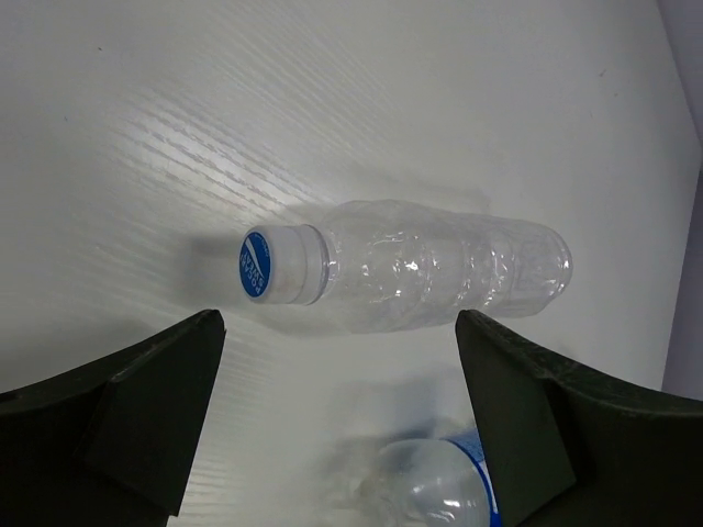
Point (x=148, y=469) appears at a camera distance of 9.6cm.
Point (x=539, y=194) appears at a camera distance of 37.0cm.
Point (x=567, y=361) appears at a camera distance of 9.4cm.
Point (x=68, y=83) appears at a camera distance of 14.4cm.
Point (x=343, y=296) appears at a camera distance of 20.9cm.
Point (x=324, y=75) appears at a camera distance of 21.3cm.
Point (x=459, y=378) appears at a camera distance of 30.9cm.
The distance from point (x=324, y=75) to point (x=459, y=378) is 21.9cm.
